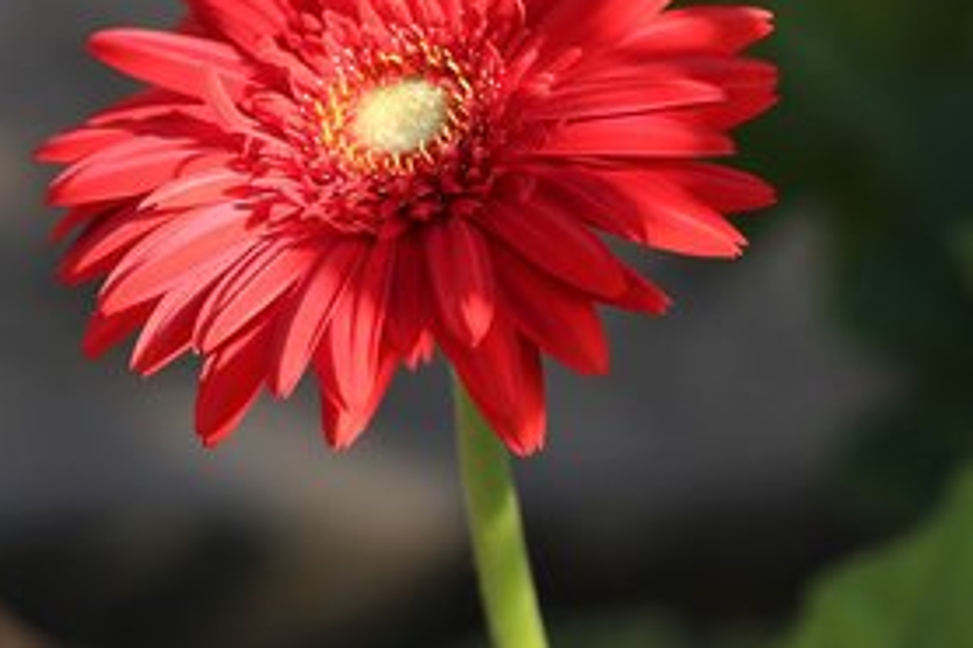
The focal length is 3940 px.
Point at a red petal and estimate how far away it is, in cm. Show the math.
Location: (355, 348)
Opposite edges: (337, 446), (376, 243)
Apparent size = √((376 - 337)² + (446 - 243)²) = 207 px
True size ≈ 2.7 cm
Distance from the camera = focal length · true size / apparent size = 3940 · 2.7 / 207 = 51.4 cm
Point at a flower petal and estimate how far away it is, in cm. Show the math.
Location: (169, 57)
Opposite edges: (89, 43), (246, 71)
Apparent size = √((246 - 89)² + (71 - 43)²) = 159 px
True size ≈ 2.2 cm
Distance from the camera = focal length · true size / apparent size = 3940 · 2.2 / 159 = 54.5 cm
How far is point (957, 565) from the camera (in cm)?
71.9
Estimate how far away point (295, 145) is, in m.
0.543
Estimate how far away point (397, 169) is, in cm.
53.4
